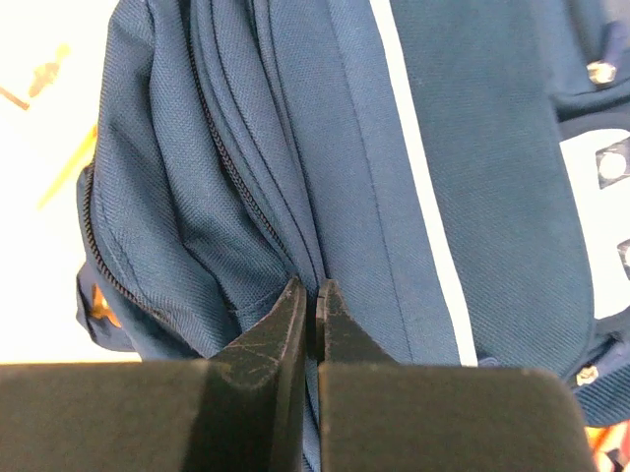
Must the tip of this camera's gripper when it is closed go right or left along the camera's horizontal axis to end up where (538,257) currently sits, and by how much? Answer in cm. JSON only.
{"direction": "right", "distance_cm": 12.1}

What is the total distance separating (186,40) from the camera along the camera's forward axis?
0.504 ft

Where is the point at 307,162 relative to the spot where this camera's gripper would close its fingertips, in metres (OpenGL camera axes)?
(-0.003, 0.048, -0.020)

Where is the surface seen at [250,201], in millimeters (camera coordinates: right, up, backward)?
(-23, 13, -153)

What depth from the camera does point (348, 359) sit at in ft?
0.258

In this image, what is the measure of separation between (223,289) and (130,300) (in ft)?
0.109

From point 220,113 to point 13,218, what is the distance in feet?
0.728

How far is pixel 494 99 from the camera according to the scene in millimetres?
225

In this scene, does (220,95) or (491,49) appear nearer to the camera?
(220,95)

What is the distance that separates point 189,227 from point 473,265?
0.142 m

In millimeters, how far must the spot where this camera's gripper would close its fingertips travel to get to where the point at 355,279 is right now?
31

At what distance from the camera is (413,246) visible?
0.186m

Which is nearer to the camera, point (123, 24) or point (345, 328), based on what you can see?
point (345, 328)

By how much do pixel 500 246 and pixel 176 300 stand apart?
164mm

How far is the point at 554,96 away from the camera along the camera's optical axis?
0.774ft

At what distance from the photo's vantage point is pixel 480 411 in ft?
0.102

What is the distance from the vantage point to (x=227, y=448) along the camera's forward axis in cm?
4.4

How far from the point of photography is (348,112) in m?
0.176

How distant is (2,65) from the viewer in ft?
0.887

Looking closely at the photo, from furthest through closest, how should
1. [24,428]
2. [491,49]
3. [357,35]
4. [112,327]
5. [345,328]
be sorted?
[112,327], [491,49], [357,35], [345,328], [24,428]

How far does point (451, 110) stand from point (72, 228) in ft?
0.841

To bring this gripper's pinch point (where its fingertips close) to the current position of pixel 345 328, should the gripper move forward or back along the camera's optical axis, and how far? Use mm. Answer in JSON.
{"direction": "back", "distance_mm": 52}

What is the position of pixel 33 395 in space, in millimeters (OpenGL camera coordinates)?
(-22, -12, -33)

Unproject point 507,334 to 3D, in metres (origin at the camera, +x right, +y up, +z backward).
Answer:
(0.102, -0.052, -0.218)

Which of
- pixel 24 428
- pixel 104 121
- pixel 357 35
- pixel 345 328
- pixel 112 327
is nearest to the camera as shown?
pixel 24 428

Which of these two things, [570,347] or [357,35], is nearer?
[357,35]

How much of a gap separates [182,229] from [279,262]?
37 millimetres
